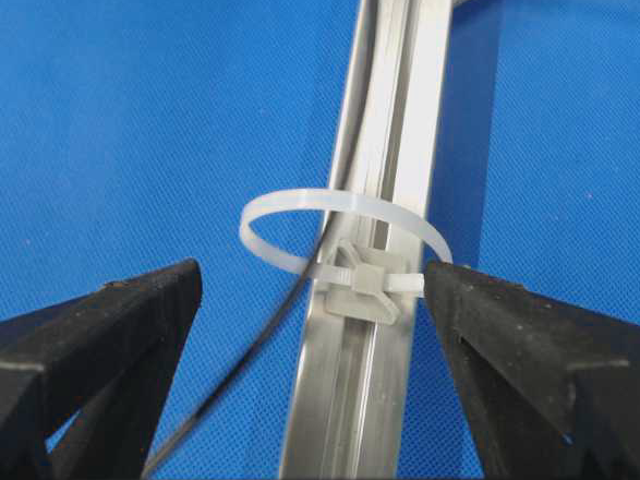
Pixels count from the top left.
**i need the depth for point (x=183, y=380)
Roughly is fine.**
8 inches

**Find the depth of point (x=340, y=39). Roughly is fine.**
10 inches

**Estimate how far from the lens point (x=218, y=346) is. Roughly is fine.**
8 inches

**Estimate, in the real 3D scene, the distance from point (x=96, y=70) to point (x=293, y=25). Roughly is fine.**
3 inches

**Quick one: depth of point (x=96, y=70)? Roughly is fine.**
10 inches

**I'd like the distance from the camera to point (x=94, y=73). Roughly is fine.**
9 inches

